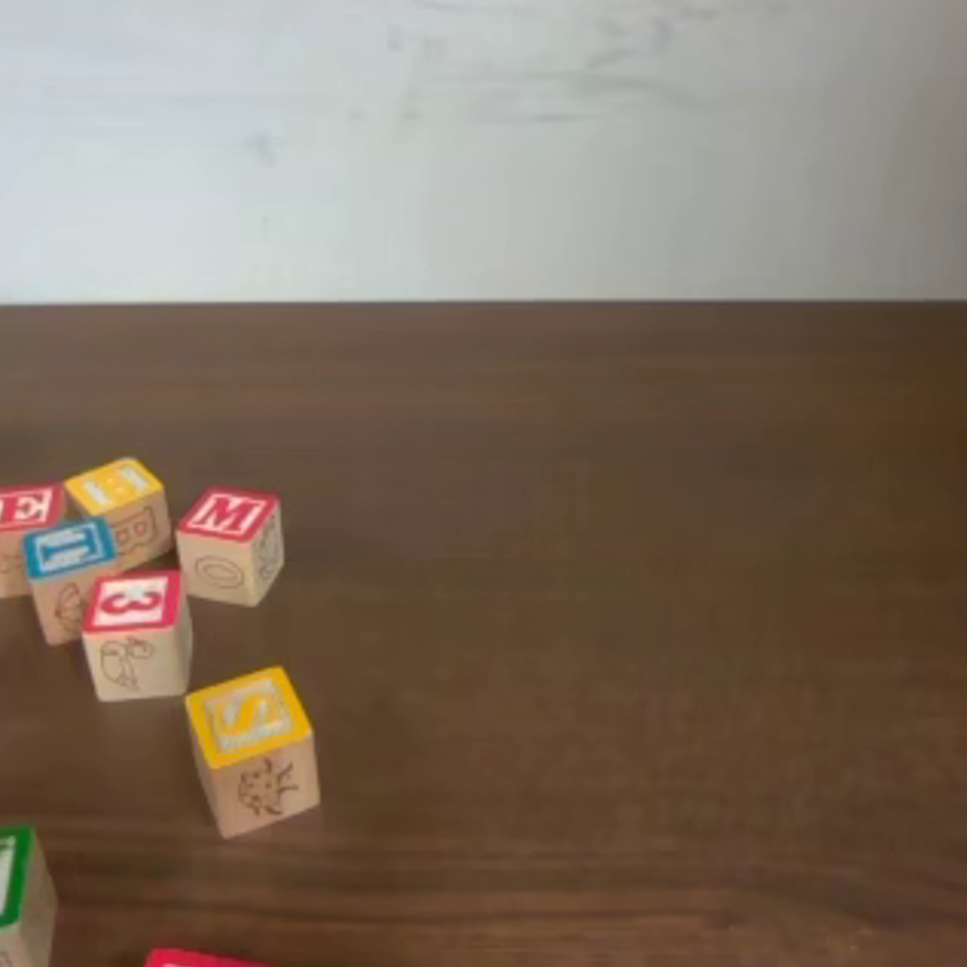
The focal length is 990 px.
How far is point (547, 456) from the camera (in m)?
0.472
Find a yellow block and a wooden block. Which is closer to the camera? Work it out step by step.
Yellow block: pixel (248, 718), depth ≈ 28.6 cm
Wooden block: pixel (230, 544), depth ≈ 36.6 cm
Comparison: 28.6 < 36.6
Answer: yellow block
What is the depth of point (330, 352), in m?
0.570
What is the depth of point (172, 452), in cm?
47.5
